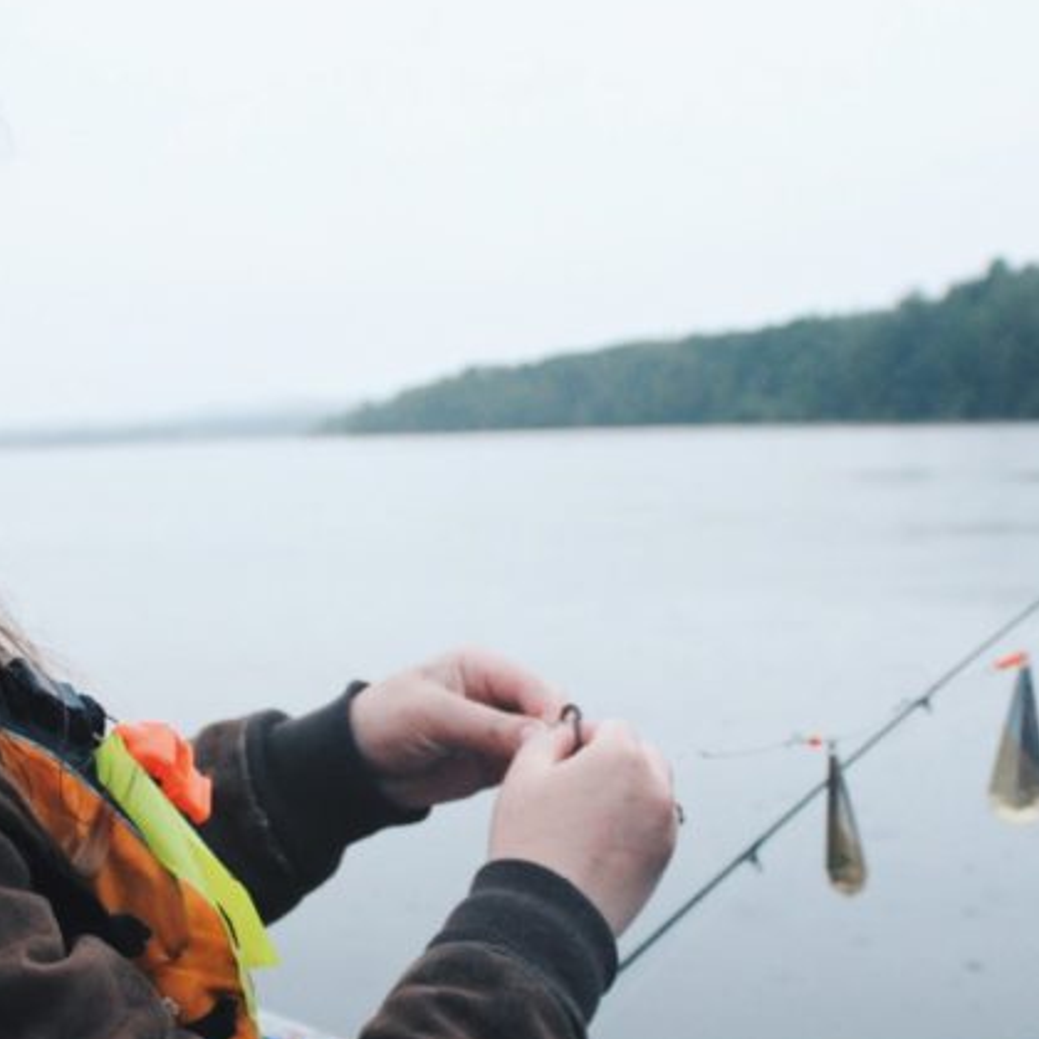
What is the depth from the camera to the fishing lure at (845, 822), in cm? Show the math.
Edges: (832, 751), (853, 896)
True size parallel to the image plane ~ 20.3 cm
Size in the image = sqrt((853 - 832)**2 + (896 - 751)**2) = 147 px
Focal length ~ 1910 px
Depth = focal length * true size / size in the image = 1910 * 20.3 / 147 = 263.8 cm
